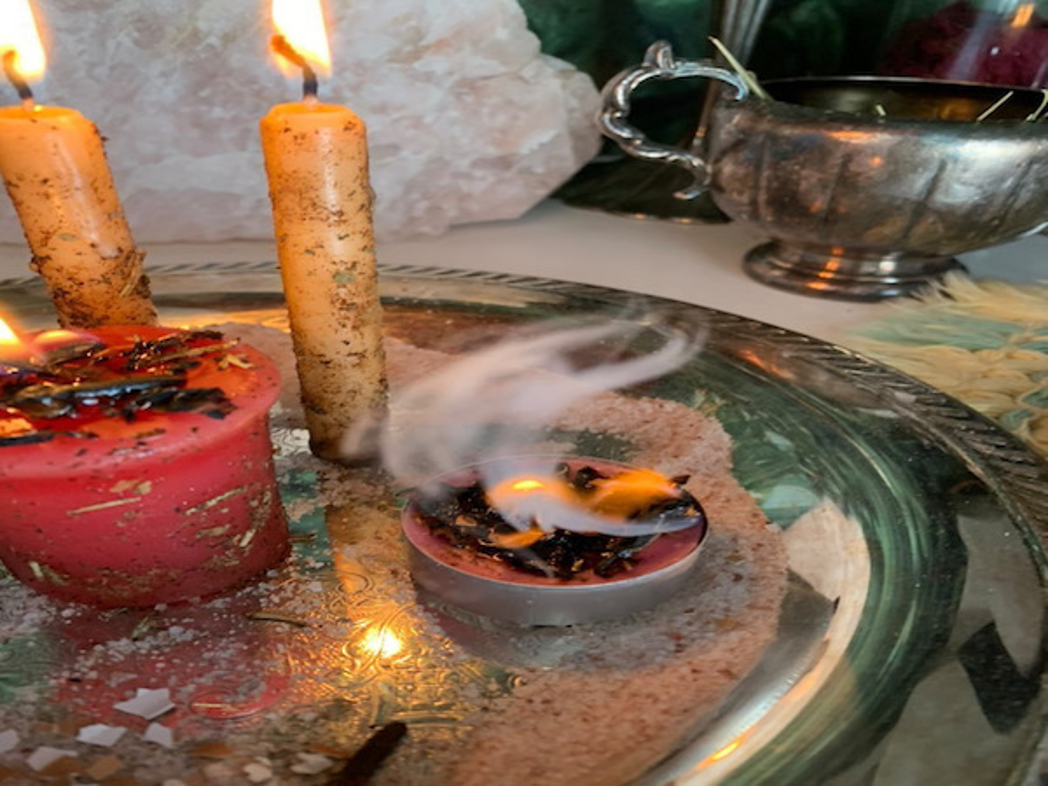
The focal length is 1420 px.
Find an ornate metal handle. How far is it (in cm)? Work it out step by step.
Position in the image: (634, 135)
Opposite edges: (652, 44), (680, 198)
Size in the image = √((680 - 652)² + (198 - 44)²) = 157 px
True size ≈ 3.5 cm
Depth = focal length · true size / size in the image = 1420 · 3.5 / 157 = 31.7 cm
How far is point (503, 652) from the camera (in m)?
0.17
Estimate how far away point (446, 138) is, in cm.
36.3
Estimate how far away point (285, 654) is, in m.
0.17
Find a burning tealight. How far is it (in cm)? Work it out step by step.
Position in the image: (552, 538)
Opposite edges: (409, 542), (703, 538)
Size in the image = √((703 - 409)² + (542 - 538)²) = 294 px
True size ≈ 3.8 cm
Depth = focal length · true size / size in the image = 1420 · 3.8 / 294 = 18.4 cm
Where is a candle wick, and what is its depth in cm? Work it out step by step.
Position in the image: (299, 62)
Opposite edges: (275, 35), (315, 96)
Size in the image = √((315 - 275)² + (96 - 35)²) = 73 px
True size ≈ 1.0 cm
Depth = focal length · true size / size in the image = 1420 · 1.0 / 73 = 19.5 cm
